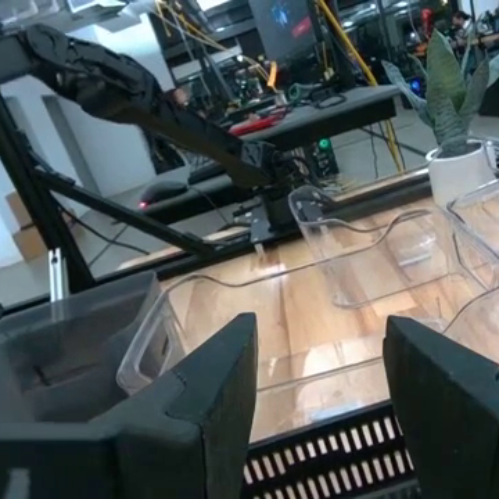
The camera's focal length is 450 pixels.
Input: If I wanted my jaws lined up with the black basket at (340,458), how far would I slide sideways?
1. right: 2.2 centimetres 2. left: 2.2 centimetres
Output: 1.
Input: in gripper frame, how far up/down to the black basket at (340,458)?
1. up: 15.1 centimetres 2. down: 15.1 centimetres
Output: 2.
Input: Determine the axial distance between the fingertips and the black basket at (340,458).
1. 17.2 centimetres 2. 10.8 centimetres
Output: 2.
